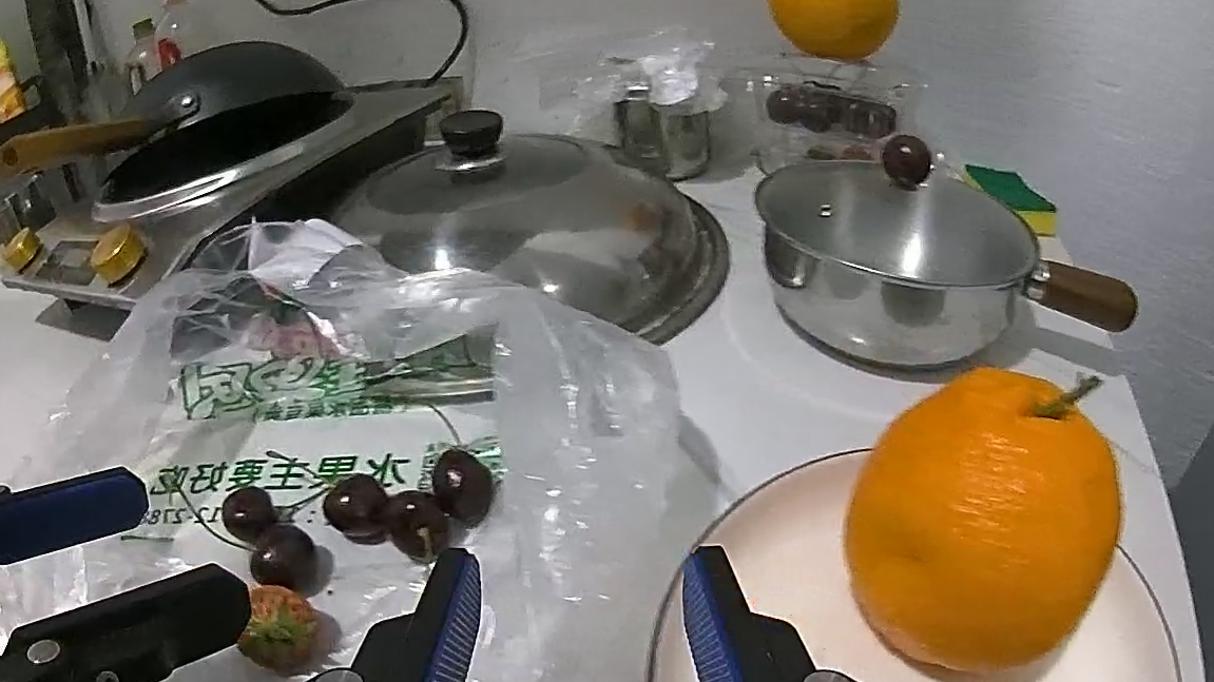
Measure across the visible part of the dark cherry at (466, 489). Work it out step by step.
Real span ≈ 2.9 cm
Edge pixels: (435, 463), (490, 509)
Span in the image = √((490 - 435)² + (509 - 463)²) = 72 px
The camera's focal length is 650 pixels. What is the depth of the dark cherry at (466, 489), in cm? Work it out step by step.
Depth = focal length × real span / span in the image = 650 × 2.9 / 72 = 26.2 cm
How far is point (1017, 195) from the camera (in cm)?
45.0
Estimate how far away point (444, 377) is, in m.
0.31
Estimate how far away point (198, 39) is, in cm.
69.4
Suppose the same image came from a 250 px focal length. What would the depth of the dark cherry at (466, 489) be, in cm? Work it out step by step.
Depth = focal length × real span / span in the image = 250 × 2.9 / 72 = 10.1 cm
